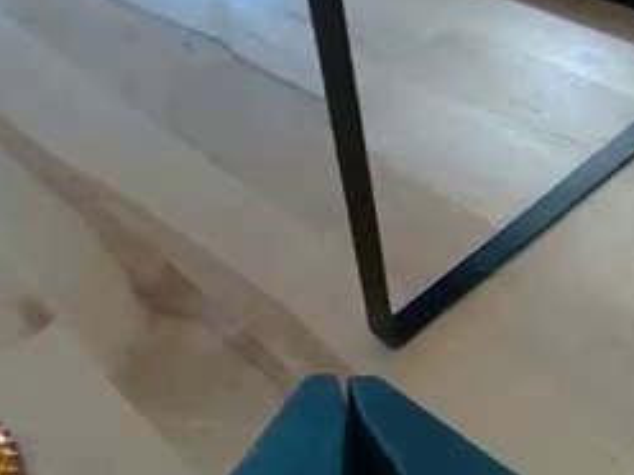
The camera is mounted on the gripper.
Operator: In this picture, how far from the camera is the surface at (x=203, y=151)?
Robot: That's 347 mm.
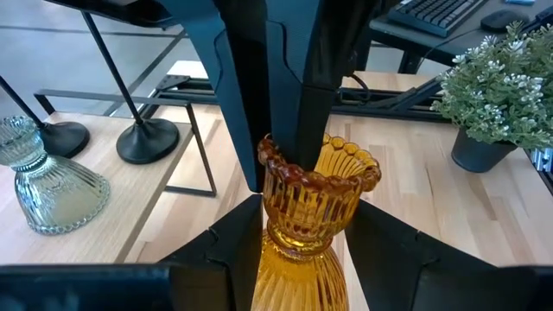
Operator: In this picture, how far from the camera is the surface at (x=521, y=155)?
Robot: That's 500 mm.
